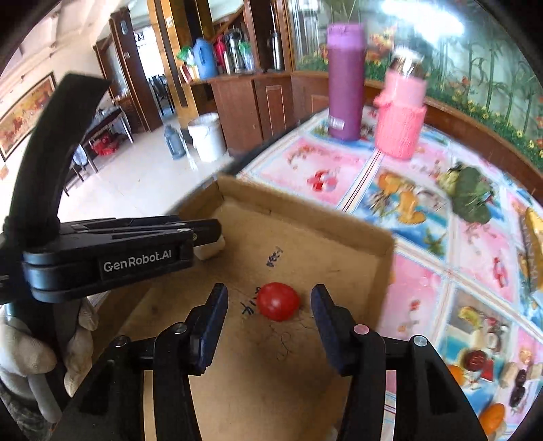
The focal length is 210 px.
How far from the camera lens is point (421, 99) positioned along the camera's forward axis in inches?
7.77

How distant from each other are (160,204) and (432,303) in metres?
1.76

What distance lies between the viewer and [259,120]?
129.6cm

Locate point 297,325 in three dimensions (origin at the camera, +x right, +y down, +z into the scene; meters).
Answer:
(0.024, 0.075, 0.157)

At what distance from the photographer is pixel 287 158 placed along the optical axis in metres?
0.31

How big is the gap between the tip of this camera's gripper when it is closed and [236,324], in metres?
0.06

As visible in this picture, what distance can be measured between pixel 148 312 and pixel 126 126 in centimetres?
384.3

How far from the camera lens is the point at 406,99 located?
205mm

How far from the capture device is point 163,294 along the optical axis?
0.19m

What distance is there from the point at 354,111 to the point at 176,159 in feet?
6.92

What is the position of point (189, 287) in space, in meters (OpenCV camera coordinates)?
(-0.078, 0.052, 0.190)

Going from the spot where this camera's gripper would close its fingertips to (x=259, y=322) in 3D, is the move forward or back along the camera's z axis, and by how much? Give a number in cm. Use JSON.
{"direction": "forward", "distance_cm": 3.3}

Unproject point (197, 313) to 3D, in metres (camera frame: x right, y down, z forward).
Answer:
(-0.032, 0.036, 0.085)

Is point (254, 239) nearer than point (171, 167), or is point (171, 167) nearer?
point (254, 239)

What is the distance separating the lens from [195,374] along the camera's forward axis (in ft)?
0.19

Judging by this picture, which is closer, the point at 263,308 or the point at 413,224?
the point at 263,308

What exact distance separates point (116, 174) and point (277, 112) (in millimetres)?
2245

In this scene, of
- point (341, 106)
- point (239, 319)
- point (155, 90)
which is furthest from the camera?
point (155, 90)

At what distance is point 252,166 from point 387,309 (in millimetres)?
258

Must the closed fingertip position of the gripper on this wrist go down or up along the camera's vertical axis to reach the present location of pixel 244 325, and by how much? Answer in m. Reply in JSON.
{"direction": "down", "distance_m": 0.039}

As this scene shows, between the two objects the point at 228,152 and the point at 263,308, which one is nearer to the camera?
the point at 263,308

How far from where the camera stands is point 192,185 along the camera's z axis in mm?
1611

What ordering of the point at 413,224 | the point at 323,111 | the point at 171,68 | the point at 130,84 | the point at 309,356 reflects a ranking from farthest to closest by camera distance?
the point at 130,84 > the point at 171,68 > the point at 323,111 > the point at 413,224 > the point at 309,356

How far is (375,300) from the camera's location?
0.469 ft

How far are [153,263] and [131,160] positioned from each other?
302.4 cm

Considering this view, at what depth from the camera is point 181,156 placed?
1.95 meters

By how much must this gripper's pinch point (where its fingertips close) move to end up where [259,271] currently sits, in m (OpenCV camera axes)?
(-0.009, -0.001, 0.063)
